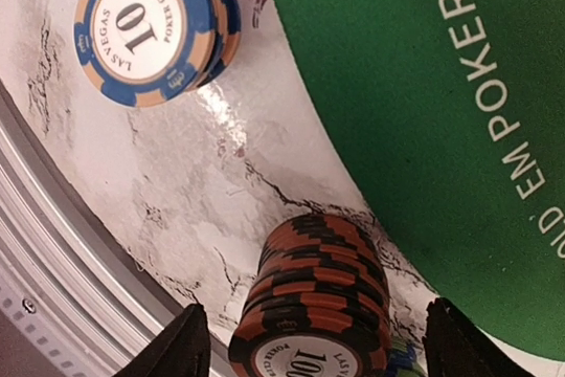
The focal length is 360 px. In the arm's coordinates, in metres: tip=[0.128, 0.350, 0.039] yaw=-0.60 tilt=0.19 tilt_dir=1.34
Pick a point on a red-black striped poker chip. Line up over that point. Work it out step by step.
Red-black striped poker chip: at (292, 350)
Spot straight below the gripper: (318, 323)
Error right in the image ≈ -0.005 m
Error up in the image ≈ 0.007 m, after correcting for the viewing angle (in raw pixels, the point is below the landing spot)
Image right, in the arm's axes = (cos(yaw), sin(yaw)) = (cos(-0.60), sin(-0.60)) = (0.825, -0.565)
Image up, in the arm's axes = (-sin(yaw), cos(yaw)) = (0.565, 0.825)
Move = error right * image right + error up * image up = -0.005 * (0.825, -0.565) + 0.007 * (0.565, 0.825) = (0.000, 0.009) m
Goal = tip + move = (0.128, 0.350) + (0.000, 0.009) = (0.128, 0.359) m
Distance to move = sqrt(0.000^2 + 0.009^2) = 0.009 m
Lined up already (within 0.02 m)? 0.009 < 0.02, so yes
